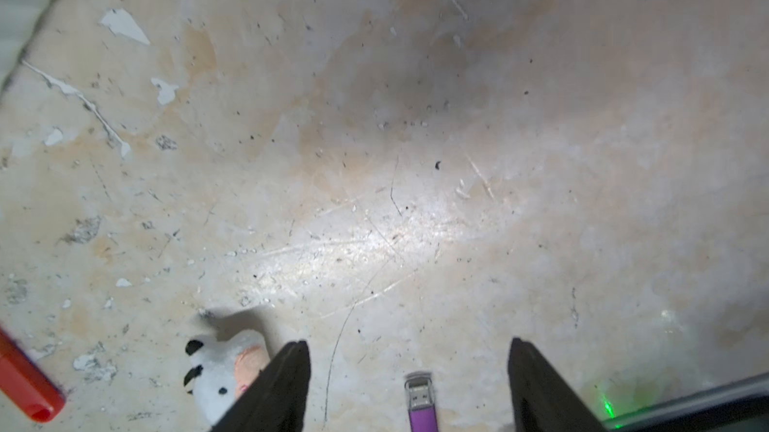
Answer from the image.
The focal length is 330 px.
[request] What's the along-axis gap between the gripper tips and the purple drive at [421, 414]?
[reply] 5.9 cm
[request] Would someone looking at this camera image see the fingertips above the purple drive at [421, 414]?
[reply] Yes
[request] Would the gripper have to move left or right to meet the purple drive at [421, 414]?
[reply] Right
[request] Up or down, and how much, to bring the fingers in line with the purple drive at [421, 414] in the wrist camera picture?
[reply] Down by 12.7 cm
